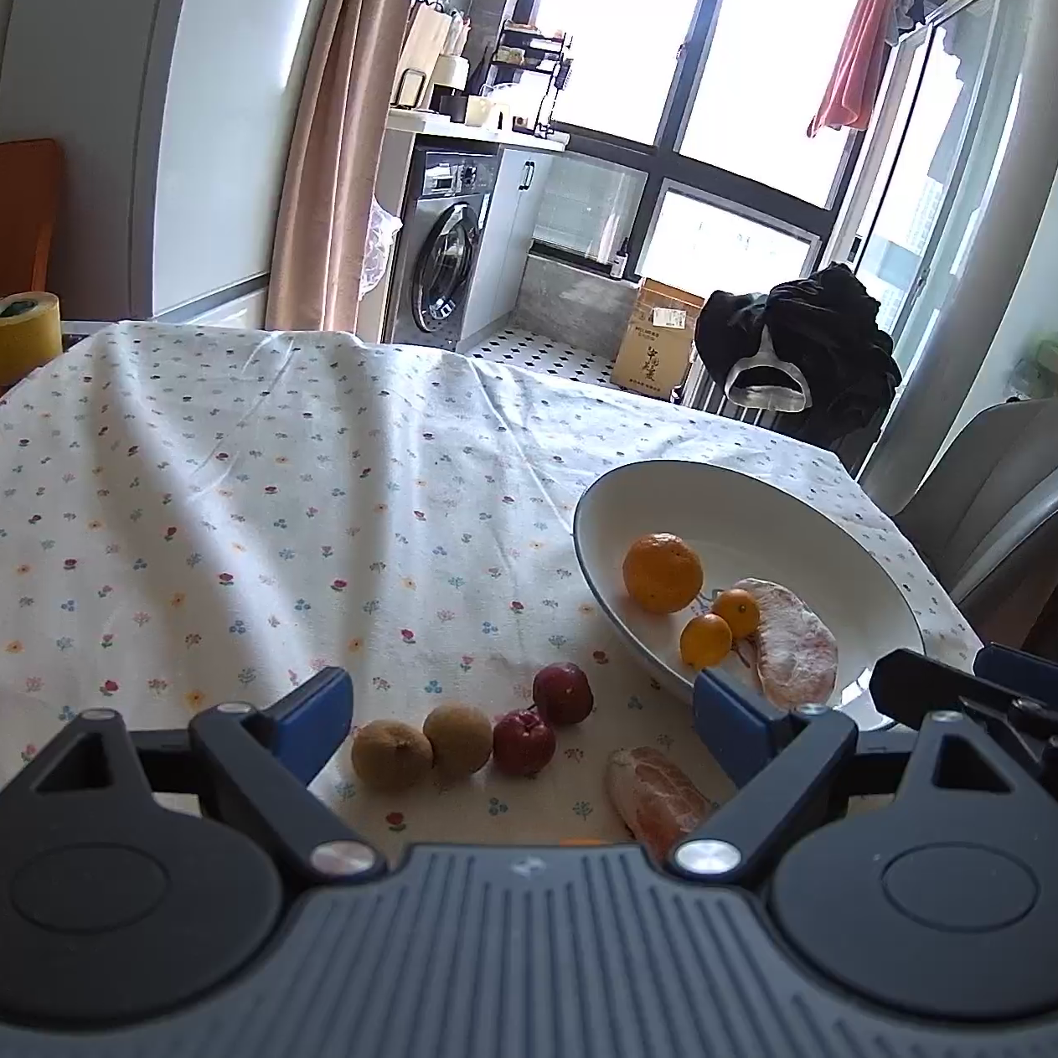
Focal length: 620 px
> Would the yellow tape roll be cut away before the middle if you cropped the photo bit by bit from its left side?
yes
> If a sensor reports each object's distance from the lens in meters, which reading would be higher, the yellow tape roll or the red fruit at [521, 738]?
the yellow tape roll
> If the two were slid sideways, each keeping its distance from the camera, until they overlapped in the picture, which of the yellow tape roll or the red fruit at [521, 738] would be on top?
the red fruit
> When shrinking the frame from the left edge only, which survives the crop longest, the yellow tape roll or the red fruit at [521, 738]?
the red fruit
